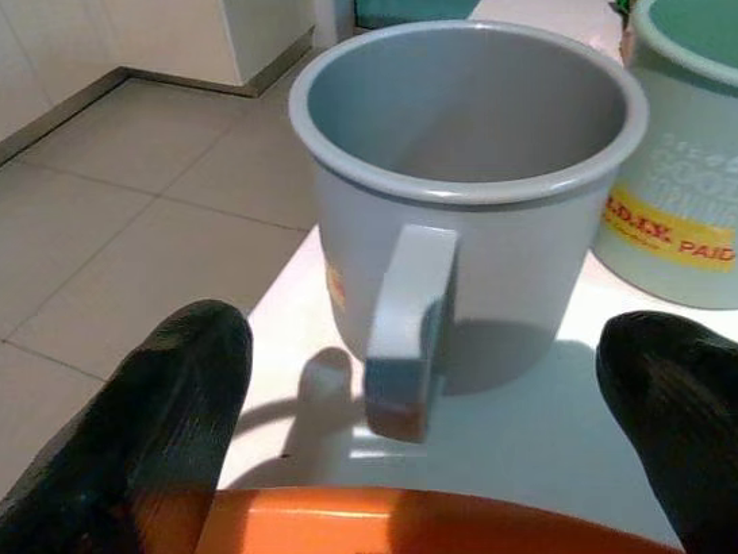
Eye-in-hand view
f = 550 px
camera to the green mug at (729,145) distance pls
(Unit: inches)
Approximately 5.5 inches.
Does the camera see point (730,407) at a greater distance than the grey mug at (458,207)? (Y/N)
N.
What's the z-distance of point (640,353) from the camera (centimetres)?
About 8.5 centimetres from the camera.
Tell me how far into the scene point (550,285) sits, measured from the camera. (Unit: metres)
0.133 metres from the camera.
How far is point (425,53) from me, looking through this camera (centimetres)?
Roughly 16.2 centimetres.
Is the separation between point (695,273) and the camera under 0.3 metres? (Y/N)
Y.
